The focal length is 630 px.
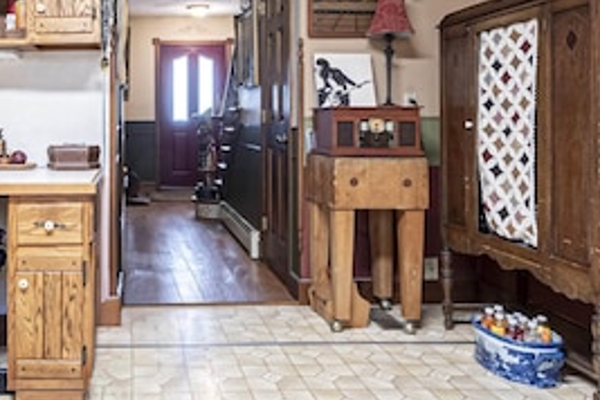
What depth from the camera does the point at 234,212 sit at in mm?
6266

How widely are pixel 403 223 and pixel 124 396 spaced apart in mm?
1752

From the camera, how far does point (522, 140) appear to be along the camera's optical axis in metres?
2.99

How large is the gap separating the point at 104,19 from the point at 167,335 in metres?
1.64

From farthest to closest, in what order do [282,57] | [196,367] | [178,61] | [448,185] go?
1. [178,61]
2. [282,57]
3. [448,185]
4. [196,367]

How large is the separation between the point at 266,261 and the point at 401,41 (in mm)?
1962

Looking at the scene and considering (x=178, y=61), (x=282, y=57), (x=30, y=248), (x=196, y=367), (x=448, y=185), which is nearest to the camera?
(x=30, y=248)

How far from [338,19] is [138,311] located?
83.5 inches

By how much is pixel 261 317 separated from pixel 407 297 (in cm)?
77

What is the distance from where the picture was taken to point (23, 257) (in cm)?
232

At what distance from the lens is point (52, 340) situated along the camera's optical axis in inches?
93.8

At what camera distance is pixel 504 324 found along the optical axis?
323 centimetres

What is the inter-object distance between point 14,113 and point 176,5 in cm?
569

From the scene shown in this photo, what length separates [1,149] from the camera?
2.77m

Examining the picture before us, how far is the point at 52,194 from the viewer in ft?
7.61

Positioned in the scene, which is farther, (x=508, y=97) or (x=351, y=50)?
(x=351, y=50)

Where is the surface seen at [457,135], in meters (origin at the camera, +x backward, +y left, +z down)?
(-3.49, -0.75, -0.35)

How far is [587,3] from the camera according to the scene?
2.57 meters

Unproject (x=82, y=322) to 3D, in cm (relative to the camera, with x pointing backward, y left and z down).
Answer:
(-240, 85, 48)

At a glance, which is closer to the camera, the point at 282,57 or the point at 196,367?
the point at 196,367

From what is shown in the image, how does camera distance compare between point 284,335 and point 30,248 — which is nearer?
point 30,248

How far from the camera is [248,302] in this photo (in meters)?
3.96

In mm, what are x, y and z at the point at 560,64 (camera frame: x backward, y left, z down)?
(-2754, -971, -553)
